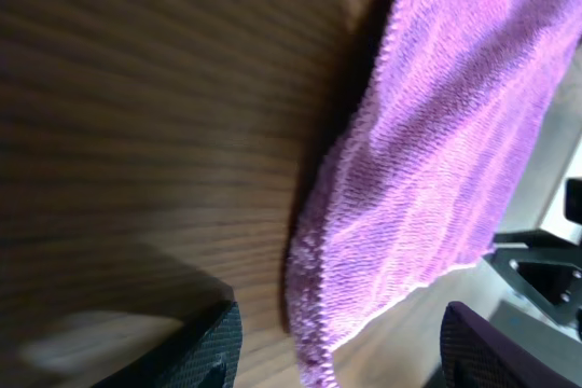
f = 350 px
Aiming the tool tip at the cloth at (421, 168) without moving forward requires 3.2 cm right and 2.5 cm up.
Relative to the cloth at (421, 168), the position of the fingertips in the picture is lower.
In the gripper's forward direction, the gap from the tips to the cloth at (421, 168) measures 4.8 cm.
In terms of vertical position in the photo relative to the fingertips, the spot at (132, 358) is further down.
